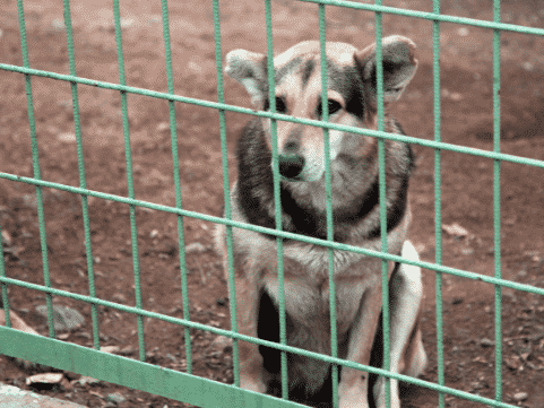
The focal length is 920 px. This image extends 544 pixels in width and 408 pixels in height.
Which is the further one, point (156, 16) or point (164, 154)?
point (156, 16)

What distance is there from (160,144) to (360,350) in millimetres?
2671

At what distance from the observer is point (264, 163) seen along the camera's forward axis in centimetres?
341

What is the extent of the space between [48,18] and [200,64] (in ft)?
5.09

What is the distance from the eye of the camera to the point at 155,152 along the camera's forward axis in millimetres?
5626

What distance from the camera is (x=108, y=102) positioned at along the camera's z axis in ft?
20.0

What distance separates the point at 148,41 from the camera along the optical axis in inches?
274

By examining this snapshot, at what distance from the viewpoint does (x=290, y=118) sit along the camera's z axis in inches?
97.0

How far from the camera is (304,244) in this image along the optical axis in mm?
3232

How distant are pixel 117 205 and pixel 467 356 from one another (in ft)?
7.13

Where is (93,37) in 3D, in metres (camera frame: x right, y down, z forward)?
(-1.33, -1.24, 6.96)

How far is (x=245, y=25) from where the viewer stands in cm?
731

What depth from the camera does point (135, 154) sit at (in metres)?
5.59

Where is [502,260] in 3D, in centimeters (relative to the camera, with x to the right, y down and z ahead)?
(114, 28, 452)

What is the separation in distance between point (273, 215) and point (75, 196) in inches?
84.6

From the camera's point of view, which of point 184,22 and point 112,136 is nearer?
point 112,136

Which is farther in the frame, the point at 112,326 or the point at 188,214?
the point at 112,326

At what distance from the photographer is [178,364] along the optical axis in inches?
150

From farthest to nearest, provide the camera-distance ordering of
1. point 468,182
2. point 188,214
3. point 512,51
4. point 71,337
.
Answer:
point 512,51, point 468,182, point 71,337, point 188,214

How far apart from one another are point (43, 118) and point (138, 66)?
0.92 meters

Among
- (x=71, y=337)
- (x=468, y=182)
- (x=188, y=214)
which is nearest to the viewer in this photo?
(x=188, y=214)

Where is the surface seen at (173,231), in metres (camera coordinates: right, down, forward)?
(-0.51, 0.14, 4.87)

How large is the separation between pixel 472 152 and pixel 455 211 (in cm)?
296
